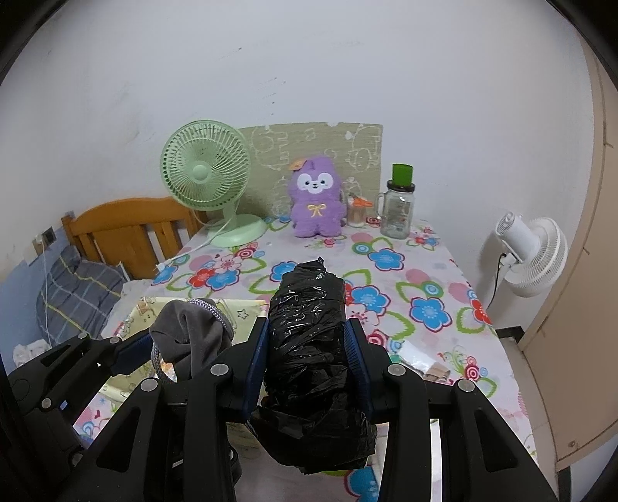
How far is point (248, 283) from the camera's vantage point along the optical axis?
46.4cm

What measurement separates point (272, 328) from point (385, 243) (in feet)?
1.661

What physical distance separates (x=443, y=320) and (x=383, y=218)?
12.32 inches

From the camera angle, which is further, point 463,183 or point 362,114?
point 463,183

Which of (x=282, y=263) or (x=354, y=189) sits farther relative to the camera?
(x=354, y=189)

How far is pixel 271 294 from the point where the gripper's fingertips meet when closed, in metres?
0.312

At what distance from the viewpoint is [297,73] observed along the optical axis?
48.7 centimetres

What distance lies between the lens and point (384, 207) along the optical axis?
0.569 meters

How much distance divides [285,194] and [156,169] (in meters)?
0.469

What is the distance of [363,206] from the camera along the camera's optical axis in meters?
0.577

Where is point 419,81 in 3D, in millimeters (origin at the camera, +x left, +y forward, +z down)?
(-311, 456, -507)

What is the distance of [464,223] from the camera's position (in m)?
0.681

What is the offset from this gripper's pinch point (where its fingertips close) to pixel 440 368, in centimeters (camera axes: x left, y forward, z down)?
(-17.2, 12.4, 9.9)

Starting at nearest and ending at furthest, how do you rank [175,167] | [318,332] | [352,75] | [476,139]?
[318,332]
[175,167]
[352,75]
[476,139]

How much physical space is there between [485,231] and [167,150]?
100.0 centimetres

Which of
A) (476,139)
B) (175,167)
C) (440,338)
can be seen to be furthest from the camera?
(476,139)

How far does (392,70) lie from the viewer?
0.453 metres

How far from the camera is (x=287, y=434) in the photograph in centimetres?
7.3

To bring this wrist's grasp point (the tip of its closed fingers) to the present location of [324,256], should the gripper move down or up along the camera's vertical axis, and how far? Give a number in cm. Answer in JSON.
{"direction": "up", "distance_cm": 5.5}

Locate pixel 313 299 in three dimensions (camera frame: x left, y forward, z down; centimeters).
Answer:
(-0.3, 11.9, 1.8)

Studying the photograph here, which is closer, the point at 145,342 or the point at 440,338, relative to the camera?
the point at 145,342

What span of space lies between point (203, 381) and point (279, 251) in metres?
0.495

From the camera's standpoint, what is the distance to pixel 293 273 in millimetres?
137

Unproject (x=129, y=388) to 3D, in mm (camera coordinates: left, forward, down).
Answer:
(228, 210, 159)

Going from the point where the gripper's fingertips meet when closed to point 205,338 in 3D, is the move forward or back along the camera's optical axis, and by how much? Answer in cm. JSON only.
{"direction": "back", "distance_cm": 1.9}

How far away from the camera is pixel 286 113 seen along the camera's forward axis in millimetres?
558

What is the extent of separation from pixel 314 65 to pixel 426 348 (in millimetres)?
695
